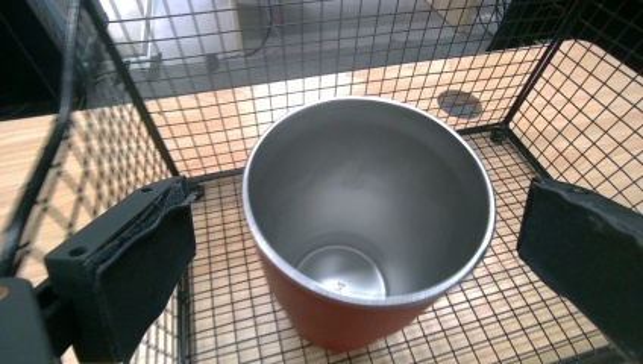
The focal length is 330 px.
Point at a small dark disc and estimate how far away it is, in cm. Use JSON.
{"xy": [458, 103], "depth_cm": 36.7}
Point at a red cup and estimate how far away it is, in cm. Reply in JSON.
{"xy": [344, 322], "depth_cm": 10.4}
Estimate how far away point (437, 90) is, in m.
0.383
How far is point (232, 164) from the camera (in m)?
0.303
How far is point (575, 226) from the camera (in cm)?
6.7
